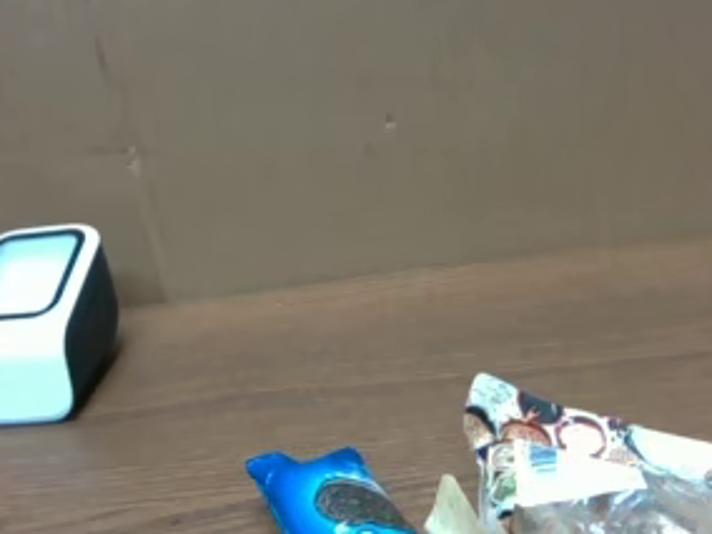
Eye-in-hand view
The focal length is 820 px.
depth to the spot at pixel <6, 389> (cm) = 48.9
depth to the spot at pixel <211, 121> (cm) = 59.7
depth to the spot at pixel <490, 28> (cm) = 57.4
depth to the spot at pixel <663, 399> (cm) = 43.3
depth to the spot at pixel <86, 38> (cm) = 57.5
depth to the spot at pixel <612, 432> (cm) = 34.9
